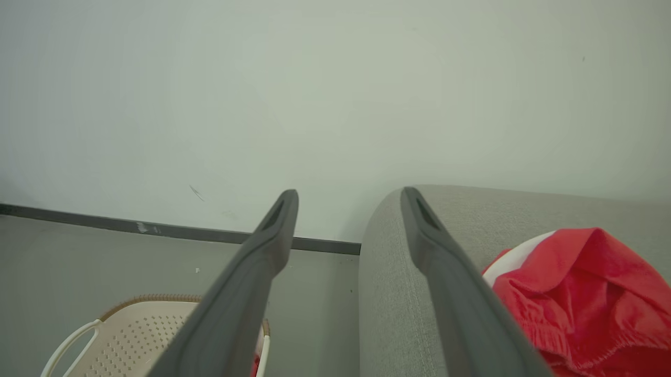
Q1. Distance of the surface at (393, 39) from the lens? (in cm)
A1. 46.9 centimetres.

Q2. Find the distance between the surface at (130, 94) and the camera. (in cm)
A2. 56.1 centimetres.

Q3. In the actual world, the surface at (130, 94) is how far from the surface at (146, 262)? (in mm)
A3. 434 millimetres.

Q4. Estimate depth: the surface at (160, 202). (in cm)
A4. 71.8 centimetres.

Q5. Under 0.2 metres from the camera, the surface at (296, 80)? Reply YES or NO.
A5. NO.

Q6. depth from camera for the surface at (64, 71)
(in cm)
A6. 54.2 centimetres.

